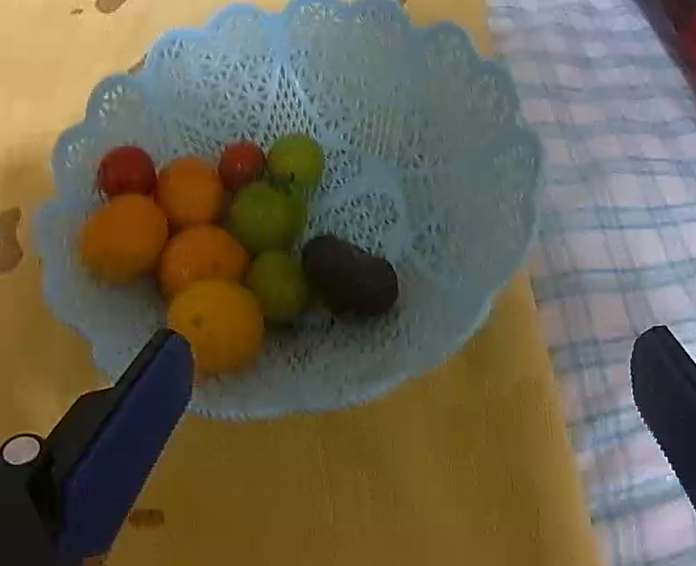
Q1. What's the range from the camera to the surface at 165,383?
A1. 100 millimeters

Q2. Say whether the surface at 409,422 is located less than 120 millimeters from the camera that shot this. (yes/no)
A2. No

Q3. i need the depth for the surface at 25,85
A3. 319 millimeters

Q4. Need to know if the surface at 665,143 is further from the camera than the surface at 88,451. (yes/no)
A4. Yes

Q5. How far would I have to move to get from the surface at 28,211 to the surface at 25,85 in a straight line?
A5. 124 millimeters

Q6. Depth reading at the surface at 28,211?
A6. 261 millimeters

Q7. Tell me how far into the scene the surface at 228,81 sits, measured from the camera.
A7. 273 millimeters

